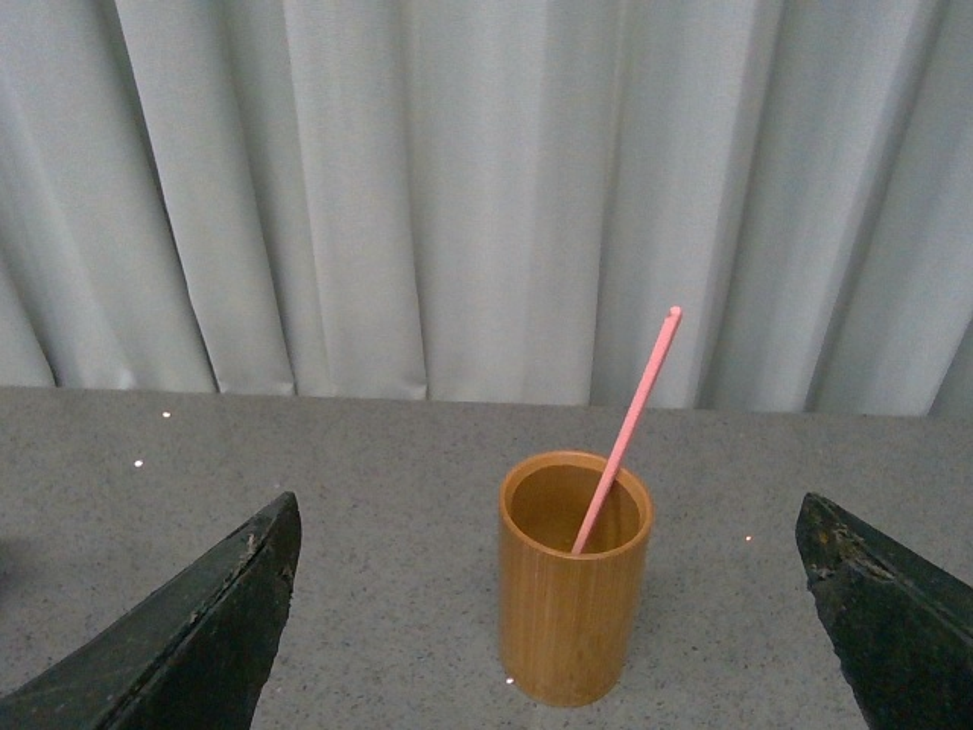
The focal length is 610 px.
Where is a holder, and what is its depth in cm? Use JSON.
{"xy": [576, 610], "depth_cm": 31.1}
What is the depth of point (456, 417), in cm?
60.8
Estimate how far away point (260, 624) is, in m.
0.09
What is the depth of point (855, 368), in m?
0.65
